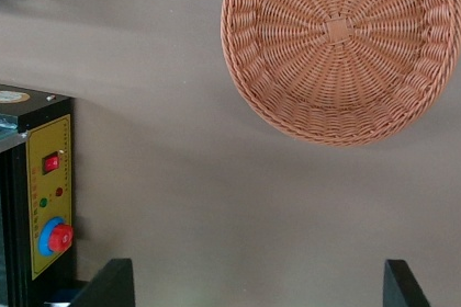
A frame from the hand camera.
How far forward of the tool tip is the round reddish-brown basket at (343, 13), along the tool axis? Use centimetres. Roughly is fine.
Roughly 41 centimetres.

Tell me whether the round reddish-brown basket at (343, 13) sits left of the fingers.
No.

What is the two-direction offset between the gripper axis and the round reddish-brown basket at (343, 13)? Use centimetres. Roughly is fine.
8 centimetres right and 14 centimetres up.

